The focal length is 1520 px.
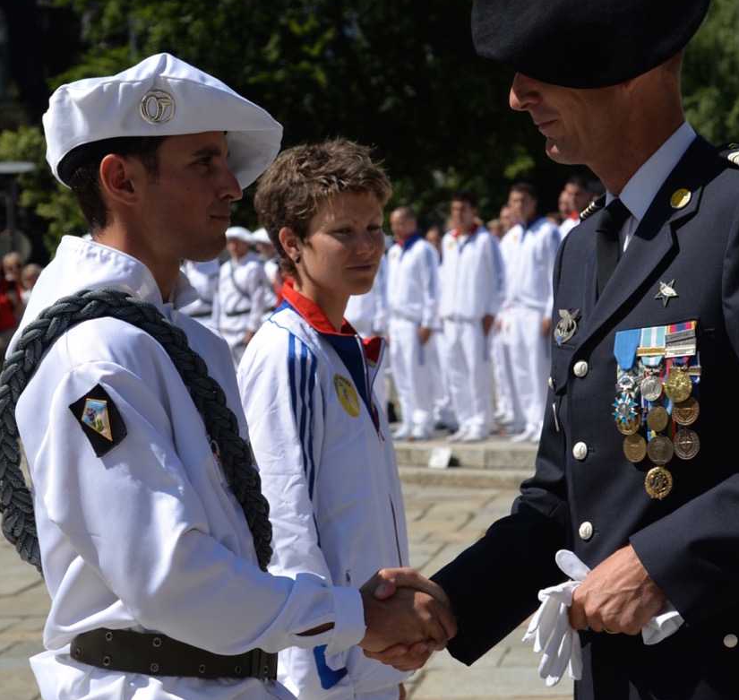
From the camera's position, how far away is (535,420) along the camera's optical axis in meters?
13.3

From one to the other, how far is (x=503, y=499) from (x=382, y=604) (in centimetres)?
822

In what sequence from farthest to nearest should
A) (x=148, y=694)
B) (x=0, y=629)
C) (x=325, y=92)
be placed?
(x=325, y=92)
(x=0, y=629)
(x=148, y=694)

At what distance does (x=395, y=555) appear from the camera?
3.45 m

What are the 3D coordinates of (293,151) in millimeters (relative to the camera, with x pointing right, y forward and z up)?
(-185, 3713, 485)

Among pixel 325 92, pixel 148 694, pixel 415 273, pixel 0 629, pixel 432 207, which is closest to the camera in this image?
pixel 148 694

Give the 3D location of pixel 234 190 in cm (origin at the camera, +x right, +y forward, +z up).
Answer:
(-23, 255, 27)

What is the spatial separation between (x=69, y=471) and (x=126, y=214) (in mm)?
469

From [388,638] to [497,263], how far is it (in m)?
11.4

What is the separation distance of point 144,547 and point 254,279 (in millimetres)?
12528

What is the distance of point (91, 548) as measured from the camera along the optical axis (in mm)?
2202

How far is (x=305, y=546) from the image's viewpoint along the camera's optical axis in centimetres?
324

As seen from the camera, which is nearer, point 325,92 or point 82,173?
point 82,173

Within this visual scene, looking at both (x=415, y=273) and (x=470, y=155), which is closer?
(x=415, y=273)

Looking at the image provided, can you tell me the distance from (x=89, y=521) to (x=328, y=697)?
1.13 meters

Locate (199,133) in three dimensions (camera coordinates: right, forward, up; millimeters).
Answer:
(-278, 2491, 352)

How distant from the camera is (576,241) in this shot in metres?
2.81

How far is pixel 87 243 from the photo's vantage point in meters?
2.43

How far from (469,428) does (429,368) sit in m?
0.77

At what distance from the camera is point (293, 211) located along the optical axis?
12.2ft

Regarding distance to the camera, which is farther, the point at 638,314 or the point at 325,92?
the point at 325,92

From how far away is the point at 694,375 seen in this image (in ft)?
7.70

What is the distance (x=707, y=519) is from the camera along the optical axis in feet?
7.44
